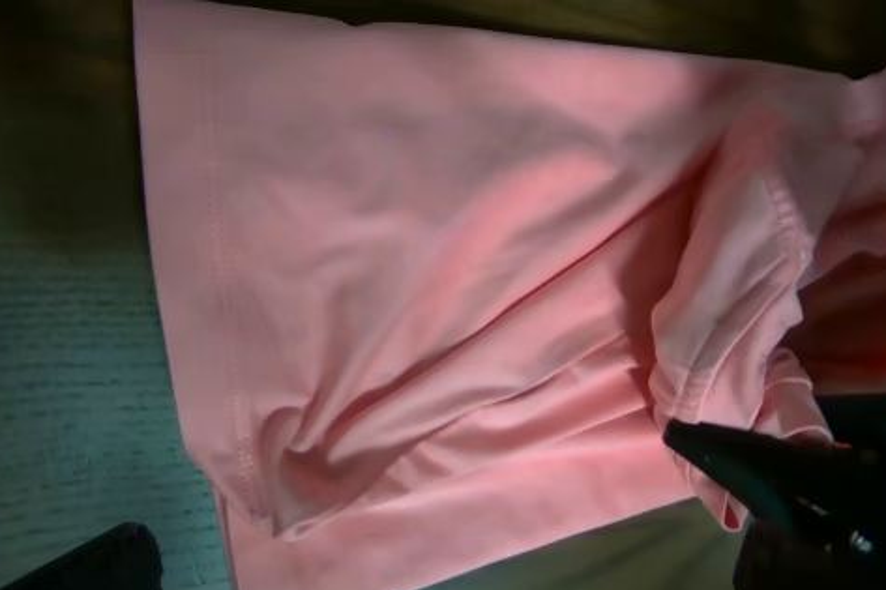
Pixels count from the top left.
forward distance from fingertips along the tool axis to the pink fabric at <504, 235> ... 11.4 cm
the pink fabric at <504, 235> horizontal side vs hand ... Right
